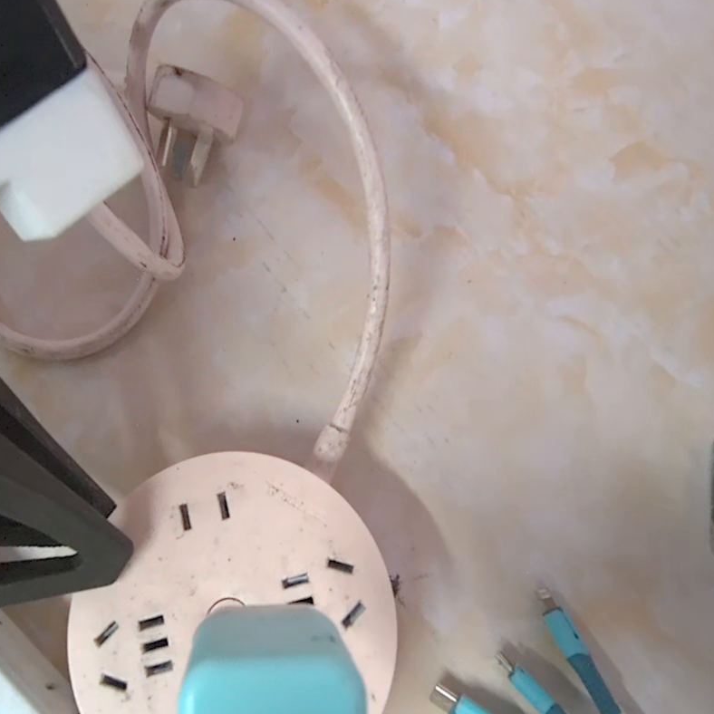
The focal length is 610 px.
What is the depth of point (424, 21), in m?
0.266
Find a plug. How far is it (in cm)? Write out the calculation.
Pixel: (198, 110)
Edge pixels: (175, 177), (204, 75)
Size in the image = √((204 − 175)² + (177 − 75)²) = 106 px
Actual size ≈ 4.2 cm
Depth = focal length × actual size / size in the image = 610 × 4.2 / 106 = 24.2 cm
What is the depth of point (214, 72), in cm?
27.1
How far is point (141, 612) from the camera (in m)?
0.187
